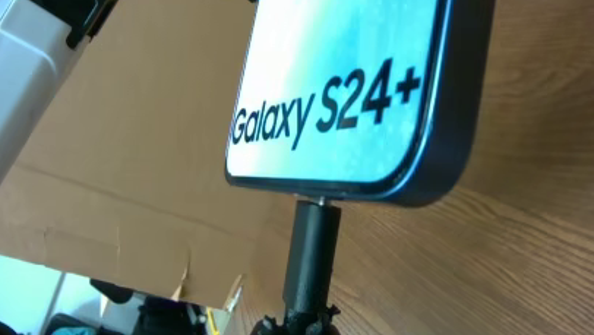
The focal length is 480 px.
Of pixel x=386, y=245 and pixel x=166, y=266, which has the smaller depth?
(1) pixel x=166, y=266 (2) pixel x=386, y=245
2

If I'm looking through this camera, how far away is pixel x=537, y=0?
(1) 18.0 inches (2) 36.6 inches
1

How distant is pixel x=515, y=201 from pixel x=432, y=195?
(1) 14.9 inches (2) 29.3 inches (3) 3.9 inches (4) 7.6 inches
1

Measure pixel x=537, y=0 to pixel x=166, y=266, straight line.
(1) 55.4 inches (2) 113.4 inches (3) 27.0 inches (4) 13.2 inches
3

